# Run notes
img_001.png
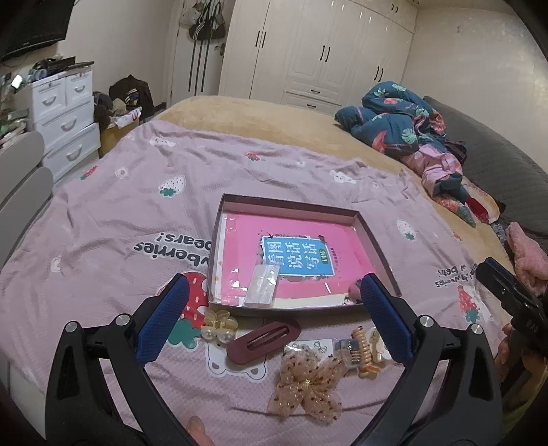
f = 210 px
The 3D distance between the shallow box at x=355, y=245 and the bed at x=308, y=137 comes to 68 cm.
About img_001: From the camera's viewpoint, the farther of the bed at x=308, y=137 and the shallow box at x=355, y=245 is the bed.
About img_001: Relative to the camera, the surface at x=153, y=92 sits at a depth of 222 cm.
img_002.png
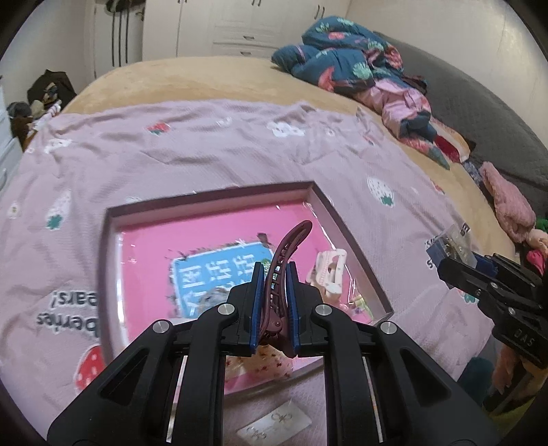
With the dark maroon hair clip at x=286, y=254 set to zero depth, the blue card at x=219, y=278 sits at 9 cm.
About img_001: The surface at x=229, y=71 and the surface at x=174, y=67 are 111 cm apart.
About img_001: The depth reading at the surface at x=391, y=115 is 107 cm.
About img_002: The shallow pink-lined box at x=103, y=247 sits 18 cm from the camera.
